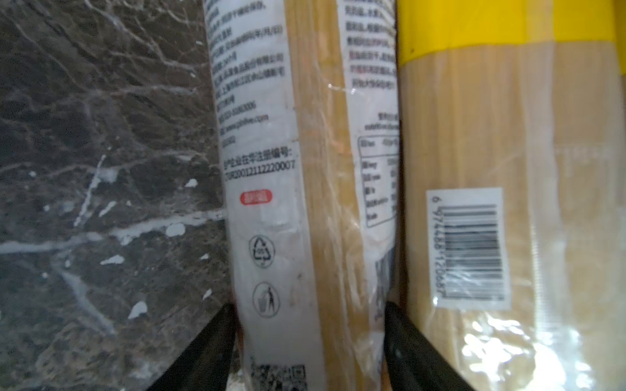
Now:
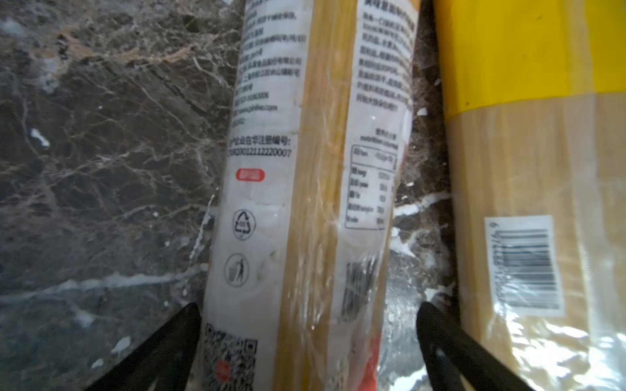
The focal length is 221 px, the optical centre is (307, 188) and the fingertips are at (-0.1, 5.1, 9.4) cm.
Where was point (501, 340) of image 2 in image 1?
[440, 340]
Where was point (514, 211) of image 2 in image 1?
[461, 182]
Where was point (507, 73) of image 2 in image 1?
[457, 11]
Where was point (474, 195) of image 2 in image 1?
[417, 162]
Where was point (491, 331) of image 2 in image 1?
[429, 328]
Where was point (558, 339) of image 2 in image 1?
[502, 336]
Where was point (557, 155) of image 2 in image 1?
[512, 115]
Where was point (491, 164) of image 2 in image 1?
[437, 123]
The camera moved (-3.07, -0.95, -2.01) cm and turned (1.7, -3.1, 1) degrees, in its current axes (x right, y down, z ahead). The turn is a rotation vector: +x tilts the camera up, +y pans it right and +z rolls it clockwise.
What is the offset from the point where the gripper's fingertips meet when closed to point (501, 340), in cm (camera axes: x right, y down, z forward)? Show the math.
In image 1: (440, 340)
Lens distortion: small
Without the rotation = (440, 340) rotated by (-1.7, 3.1, -1) degrees = (463, 353)
Disparity in x = 463 − 501 = -38 px
Pixels from centre = 463 − 307 = 156 px
Depth = (focal length × move right − pixels from centre × move ahead) / disparity = (221 × (-3.07) − 156 × (-2.01)) / (-38) = (-678.47 − (-313.56)) / (-38) = -364.91 / (-38) = 9.6 cm
Right of the camera ≈ 8.5 cm
Down from the camera ≈ 6.2 cm
Offset = (right, down, depth) − fingertips = (8.5, 6.2, 9.6) − (-0.1, 5.1, 9.4) = (8.6, 1.1, 0.2) cm
If I closed now, would that point be between the fingertips? no
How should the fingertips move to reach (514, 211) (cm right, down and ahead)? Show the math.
In image 1: (461, 182)
Lens distortion: small
Without the rotation = (461, 182) rotated by (-1.7, 3.1, -1) degrees = (479, 186)
Disparity in x = 479 − 514 = -35 px
Pixels from centre = 479 − 307 = 172 px
Depth = (focal length × move right − pixels from centre × move ahead) / disparity = (221 × (-3.07) − 172 × (-2.01)) / (-35) = (-678.47 − (-345.72)) / (-35) = -332.75 / (-35) = 9.5 cm
Right of the camera = (x − centre x) × depth / focal length = (514 − 307) × 9.5 / 221 = 8.9 cm
Down from the camera = (y − centre y) × depth / focal length = (211 − 188) × 9.5 / 221 = 1.0 cm
Offset = (right, down, depth) − fingertips = (8.9, 1.0, 9.5) − (-0.1, 5.1, 9.4) = (9.0, -4.1, 0.1) cm
If I closed now, would that point be between the fingertips? no
